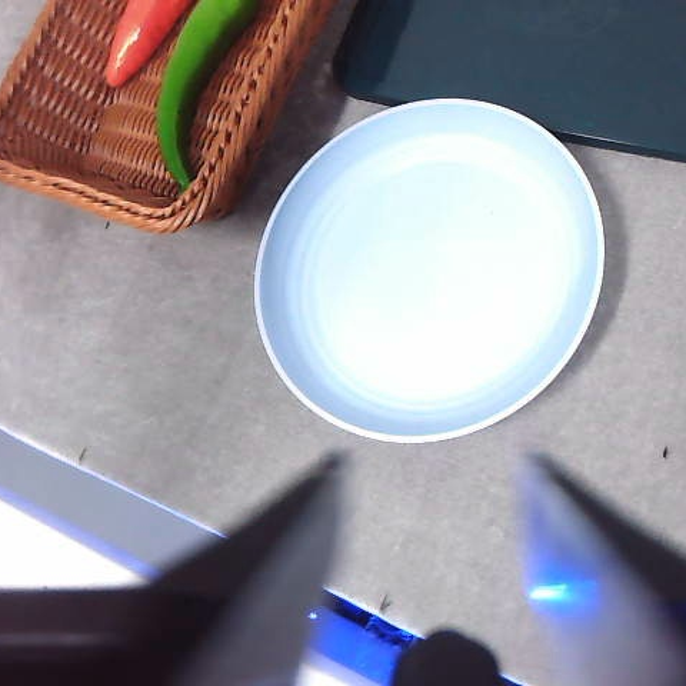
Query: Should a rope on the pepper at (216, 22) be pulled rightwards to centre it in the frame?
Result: Yes
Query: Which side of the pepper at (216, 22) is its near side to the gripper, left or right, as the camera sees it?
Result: Right
